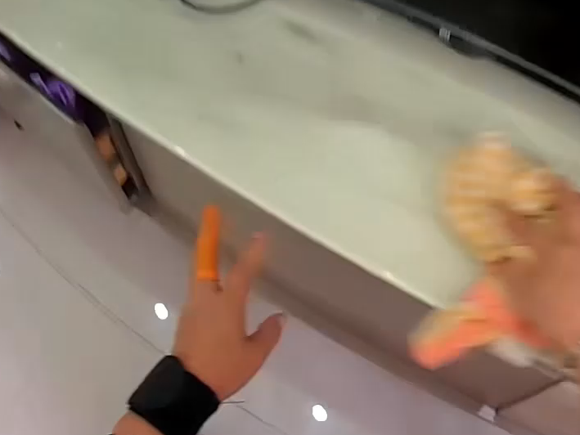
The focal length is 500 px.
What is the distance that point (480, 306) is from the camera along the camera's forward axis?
355mm

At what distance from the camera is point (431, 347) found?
0.368m

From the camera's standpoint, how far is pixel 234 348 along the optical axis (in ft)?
1.231

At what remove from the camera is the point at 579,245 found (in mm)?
328

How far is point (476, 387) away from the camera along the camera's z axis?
0.599 m

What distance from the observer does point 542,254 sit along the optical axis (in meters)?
0.336

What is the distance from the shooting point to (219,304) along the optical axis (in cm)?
39.4

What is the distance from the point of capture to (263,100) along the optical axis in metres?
0.477
